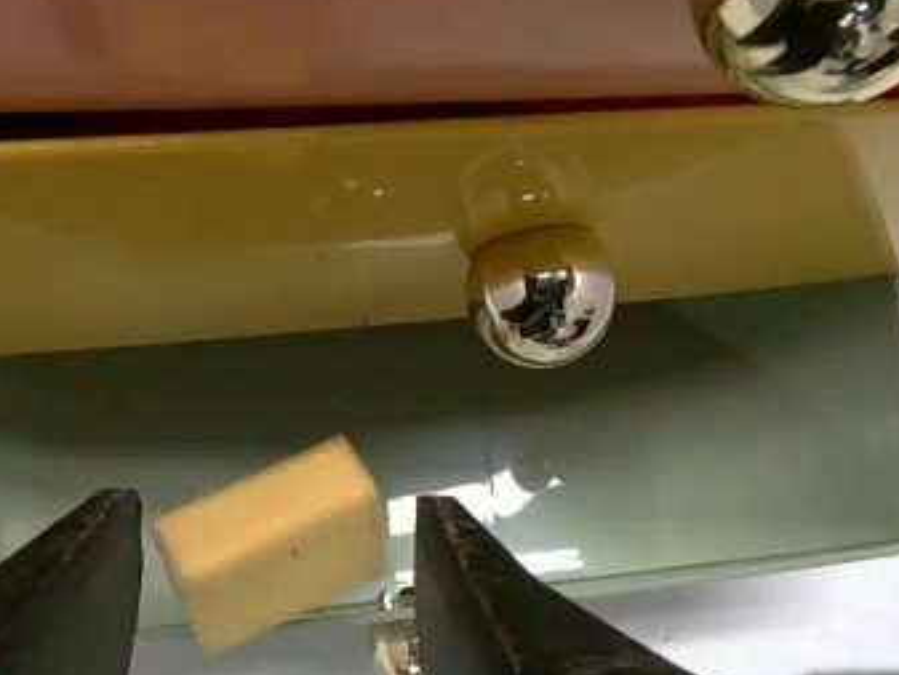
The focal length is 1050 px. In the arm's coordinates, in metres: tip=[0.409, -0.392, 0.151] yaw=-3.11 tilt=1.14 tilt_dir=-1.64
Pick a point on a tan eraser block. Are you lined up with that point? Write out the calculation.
Tan eraser block: at (270, 534)
Where the gripper would land if lowered vertically: (273, 517)
Error right in the picture ≈ -0.001 m
Error up in the picture ≈ -0.003 m
Picture right, in the arm's axes = (cos(yaw), sin(yaw)) = (cos(-3.11), sin(-3.11)) = (-1.000, -0.032)
Picture up, in the arm's axes = (-sin(yaw), cos(yaw)) = (0.032, -1.000)
Move = error right · picture right + error up · picture up = -0.001 · (-1.000, -0.032) + (-0.003) · (0.032, -1.000) = (0.001, 0.003) m
New position = tip + move = (0.409, -0.392) + (0.001, 0.003) = (0.410, -0.389) m
Distance to move = √(0.001² + 0.003²) = 0.003 m
Lined up (within 0.02 m)? 0.003 < 0.02, so yes
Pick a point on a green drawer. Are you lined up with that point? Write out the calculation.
Green drawer: at (12, 470)
Where the gripper would land if lowered vertically: (273, 517)
Error right in the picture ≈ -0.040 m
Error up in the picture ≈ 0.012 m
Picture right, in the arm's axes = (cos(yaw), sin(yaw)) = (cos(-3.11), sin(-3.11)) = (-1.000, -0.032)
Picture up, in the arm's axes = (-sin(yaw), cos(yaw)) = (0.032, -1.000)
Move = error right · picture right + error up · picture up = -0.040 · (-1.000, -0.032) + 0.012 · (0.032, -1.000) = (0.040, -0.011) m
New position = tip + move = (0.409, -0.392) + (0.040, -0.011) = (0.449, -0.403) m
Distance to move = √(0.040² + (-0.011)²) = 0.041 m
Lined up (within 0.02 m)? 0.041 ≥ 0.02, so no
